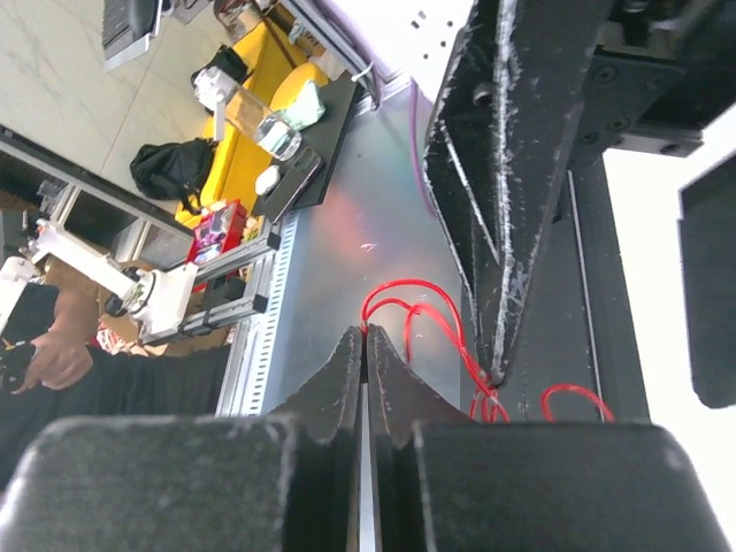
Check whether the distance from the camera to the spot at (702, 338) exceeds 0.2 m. No
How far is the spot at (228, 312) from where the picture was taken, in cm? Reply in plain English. From the lens, the spot at (228, 312) is about 80.5 cm away.
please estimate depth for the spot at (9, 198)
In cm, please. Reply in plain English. Measured from the camera, the spot at (9, 198) is 224.8 cm away.
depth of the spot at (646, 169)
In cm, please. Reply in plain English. The spot at (646, 169) appears at a camera distance of 42.4 cm.
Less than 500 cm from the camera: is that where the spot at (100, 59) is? Yes
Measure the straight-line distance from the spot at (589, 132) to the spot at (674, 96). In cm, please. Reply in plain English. In the real scene, the spot at (589, 132) and the spot at (674, 96) are separated by 2.7 cm, point to point.
